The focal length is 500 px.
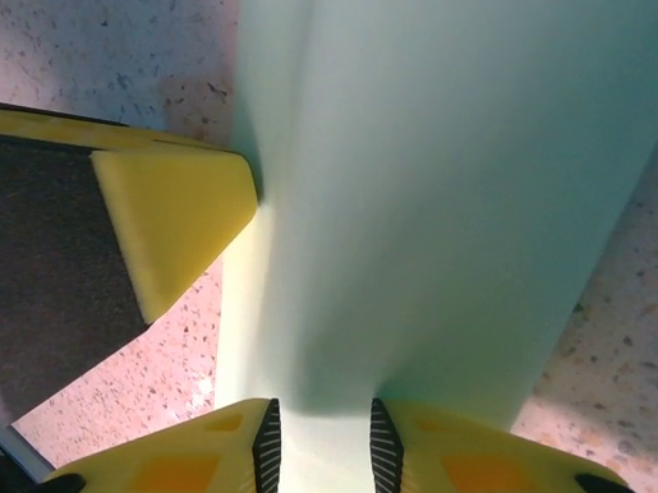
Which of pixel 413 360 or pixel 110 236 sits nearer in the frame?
pixel 110 236

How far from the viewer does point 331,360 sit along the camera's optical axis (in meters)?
0.126

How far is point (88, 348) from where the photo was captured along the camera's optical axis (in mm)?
95

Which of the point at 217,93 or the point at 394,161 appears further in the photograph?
the point at 217,93

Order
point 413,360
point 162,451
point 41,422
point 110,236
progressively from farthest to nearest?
point 41,422, point 413,360, point 110,236, point 162,451

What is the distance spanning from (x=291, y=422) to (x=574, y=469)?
9.6 cm

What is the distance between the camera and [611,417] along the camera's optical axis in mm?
90

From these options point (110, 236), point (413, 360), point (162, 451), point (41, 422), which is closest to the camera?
point (162, 451)

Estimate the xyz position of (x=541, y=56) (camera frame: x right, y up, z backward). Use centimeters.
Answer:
(3.2, 2.9, -7.5)

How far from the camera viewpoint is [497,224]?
8.8 centimetres

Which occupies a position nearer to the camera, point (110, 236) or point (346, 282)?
point (110, 236)

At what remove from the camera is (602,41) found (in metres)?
0.070

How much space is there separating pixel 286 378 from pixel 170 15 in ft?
0.327

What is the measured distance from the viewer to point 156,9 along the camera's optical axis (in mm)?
123

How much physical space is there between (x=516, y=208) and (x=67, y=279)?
0.264ft

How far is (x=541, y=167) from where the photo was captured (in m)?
0.081

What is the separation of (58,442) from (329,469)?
23.7cm

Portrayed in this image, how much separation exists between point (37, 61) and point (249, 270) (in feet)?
0.359

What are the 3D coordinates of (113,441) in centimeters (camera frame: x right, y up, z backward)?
(-10.7, -9.6, -24.5)

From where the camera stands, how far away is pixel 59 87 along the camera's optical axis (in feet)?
0.535

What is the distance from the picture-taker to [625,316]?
0.083 meters

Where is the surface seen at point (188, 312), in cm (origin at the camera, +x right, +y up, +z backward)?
(-4.6, -2.1, -16.2)

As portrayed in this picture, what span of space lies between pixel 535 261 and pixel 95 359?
84 mm
